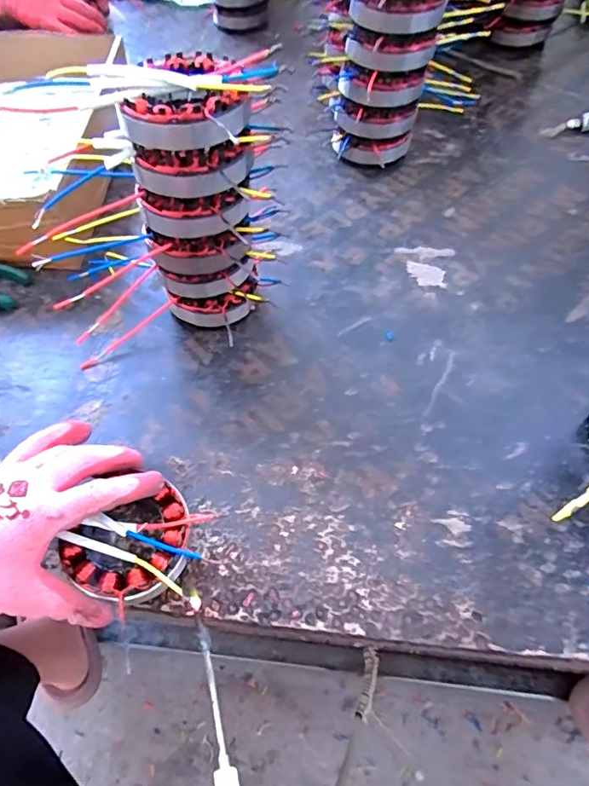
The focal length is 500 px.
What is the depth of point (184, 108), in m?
0.312
